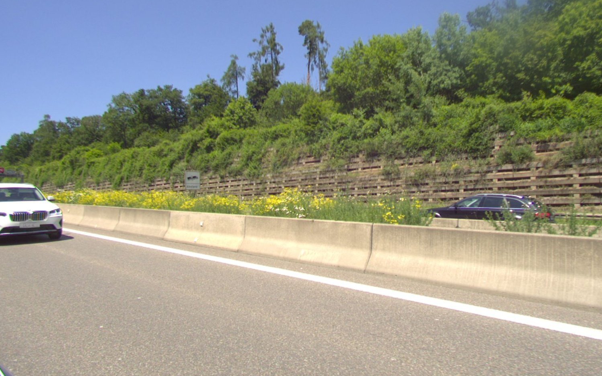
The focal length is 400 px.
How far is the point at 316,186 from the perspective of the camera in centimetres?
3887

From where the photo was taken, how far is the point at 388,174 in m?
33.2

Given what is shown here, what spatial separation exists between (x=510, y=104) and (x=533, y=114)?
23.7 feet

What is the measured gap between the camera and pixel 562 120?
24.9m

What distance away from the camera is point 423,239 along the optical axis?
240 inches

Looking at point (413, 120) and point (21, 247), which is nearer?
point (21, 247)

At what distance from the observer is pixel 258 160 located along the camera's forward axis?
4602cm

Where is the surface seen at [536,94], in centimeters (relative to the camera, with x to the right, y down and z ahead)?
(1913, -737, 3141)

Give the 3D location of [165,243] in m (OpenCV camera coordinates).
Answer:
(-3.60, 1.44, 10.90)

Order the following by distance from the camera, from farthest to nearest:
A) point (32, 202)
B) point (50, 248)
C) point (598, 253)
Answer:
point (32, 202) → point (50, 248) → point (598, 253)

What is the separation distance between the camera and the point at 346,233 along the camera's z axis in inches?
282

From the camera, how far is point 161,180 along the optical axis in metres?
61.2

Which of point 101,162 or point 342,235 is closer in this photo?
point 342,235

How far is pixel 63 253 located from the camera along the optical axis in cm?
963

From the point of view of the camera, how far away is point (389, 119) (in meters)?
35.0

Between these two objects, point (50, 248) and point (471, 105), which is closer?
point (50, 248)

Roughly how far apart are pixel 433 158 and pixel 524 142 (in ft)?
21.8

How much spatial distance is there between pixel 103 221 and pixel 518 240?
14.1 meters

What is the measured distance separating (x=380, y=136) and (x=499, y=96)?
10577 mm

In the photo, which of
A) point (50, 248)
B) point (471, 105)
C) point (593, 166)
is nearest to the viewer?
point (50, 248)

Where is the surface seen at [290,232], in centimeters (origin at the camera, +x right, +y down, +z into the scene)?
(-21, 87, 810)

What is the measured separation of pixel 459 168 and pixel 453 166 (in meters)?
0.40

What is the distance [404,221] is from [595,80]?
29.3 m
